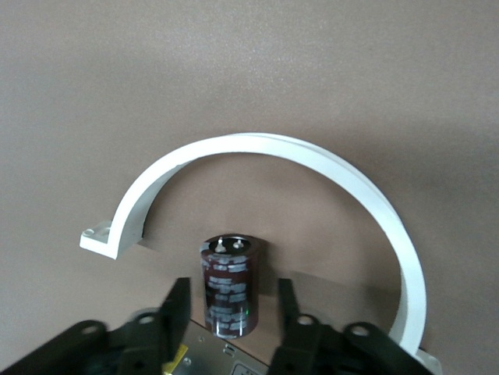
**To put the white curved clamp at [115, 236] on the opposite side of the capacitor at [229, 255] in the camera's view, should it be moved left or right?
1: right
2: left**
1: right

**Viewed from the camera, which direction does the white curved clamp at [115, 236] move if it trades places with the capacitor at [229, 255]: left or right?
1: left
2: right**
2: right

